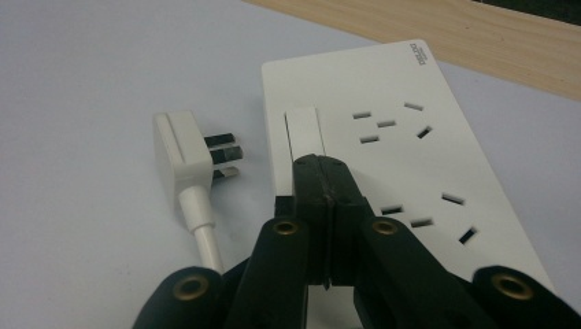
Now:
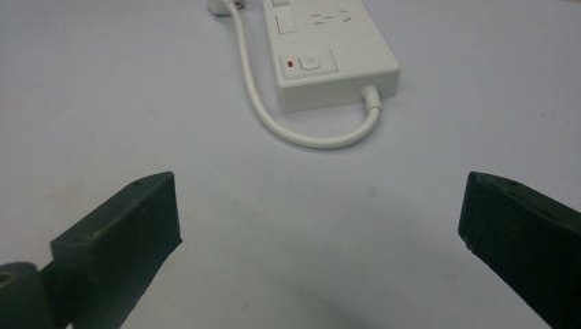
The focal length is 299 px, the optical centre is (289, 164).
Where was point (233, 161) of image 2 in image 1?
out of view
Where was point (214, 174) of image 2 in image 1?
out of view
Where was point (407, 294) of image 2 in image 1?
out of view
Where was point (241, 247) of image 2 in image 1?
out of view
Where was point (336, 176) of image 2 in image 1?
out of view
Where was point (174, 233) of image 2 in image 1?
on the gripper
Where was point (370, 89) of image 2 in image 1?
out of view
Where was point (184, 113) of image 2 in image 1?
out of view
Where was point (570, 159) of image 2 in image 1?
out of view
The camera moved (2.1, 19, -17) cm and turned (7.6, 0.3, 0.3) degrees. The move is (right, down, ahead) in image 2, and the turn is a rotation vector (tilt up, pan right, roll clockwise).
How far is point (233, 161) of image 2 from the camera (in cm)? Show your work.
Same point in image 1: out of view, so can't triangulate
Depth by eye ≈ 19.5 cm
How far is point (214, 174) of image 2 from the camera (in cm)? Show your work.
Same point in image 1: out of view, so can't triangulate
Depth by eye ≈ 18.9 cm
